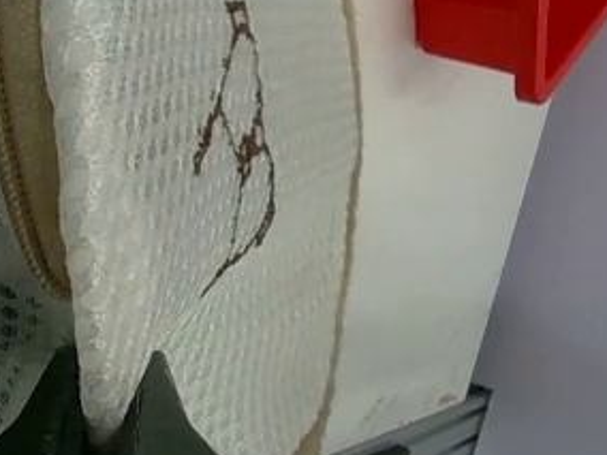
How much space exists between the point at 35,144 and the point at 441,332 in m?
0.61

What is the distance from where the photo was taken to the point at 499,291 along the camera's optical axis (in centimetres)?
84.3

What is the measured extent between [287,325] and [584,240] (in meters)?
0.67

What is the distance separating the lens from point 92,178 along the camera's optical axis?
10.7 centimetres

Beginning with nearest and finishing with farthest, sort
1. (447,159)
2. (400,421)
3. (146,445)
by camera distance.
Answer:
1. (146,445)
2. (447,159)
3. (400,421)

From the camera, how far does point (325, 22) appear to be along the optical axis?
209mm

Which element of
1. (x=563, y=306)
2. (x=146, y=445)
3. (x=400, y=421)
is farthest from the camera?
(x=563, y=306)

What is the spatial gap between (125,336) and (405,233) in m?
0.47

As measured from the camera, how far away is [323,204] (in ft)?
0.69

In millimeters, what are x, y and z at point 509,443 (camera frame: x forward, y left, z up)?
(840, -194, -207)

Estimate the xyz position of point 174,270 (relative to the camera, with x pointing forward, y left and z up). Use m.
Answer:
(0.133, 0.021, -0.007)

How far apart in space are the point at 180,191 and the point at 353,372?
0.45m

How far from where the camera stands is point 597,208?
80.7 cm

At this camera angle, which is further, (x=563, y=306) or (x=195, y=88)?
(x=563, y=306)

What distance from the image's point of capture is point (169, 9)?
129 mm

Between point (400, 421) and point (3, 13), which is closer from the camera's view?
point (3, 13)

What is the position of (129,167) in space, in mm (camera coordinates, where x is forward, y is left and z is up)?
(118, 25, 9)

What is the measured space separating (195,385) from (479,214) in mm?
566

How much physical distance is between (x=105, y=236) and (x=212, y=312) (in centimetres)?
4.8

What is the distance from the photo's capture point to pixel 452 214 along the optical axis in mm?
640

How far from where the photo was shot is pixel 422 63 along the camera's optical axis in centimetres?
52.5

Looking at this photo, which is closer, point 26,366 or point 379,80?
point 26,366

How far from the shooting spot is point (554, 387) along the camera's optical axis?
822mm
